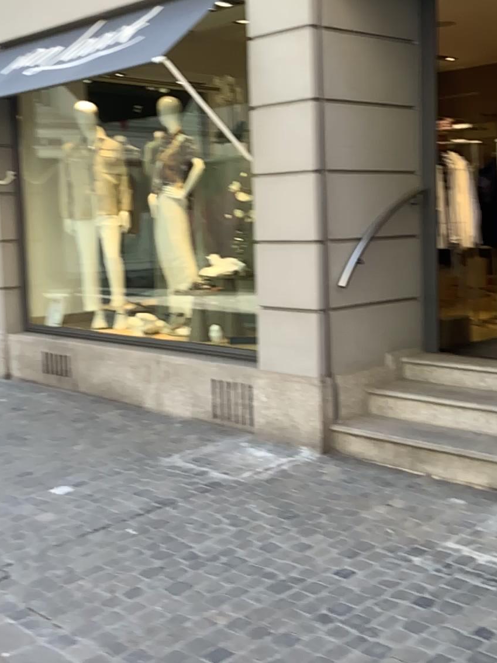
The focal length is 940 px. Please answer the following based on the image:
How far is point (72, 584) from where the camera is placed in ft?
12.6

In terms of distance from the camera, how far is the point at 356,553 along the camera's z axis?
400 cm

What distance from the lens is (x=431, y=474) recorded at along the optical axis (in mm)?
4938

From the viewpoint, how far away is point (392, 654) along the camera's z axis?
124 inches

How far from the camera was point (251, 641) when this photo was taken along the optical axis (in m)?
3.30

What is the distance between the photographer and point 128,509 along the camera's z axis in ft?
15.3
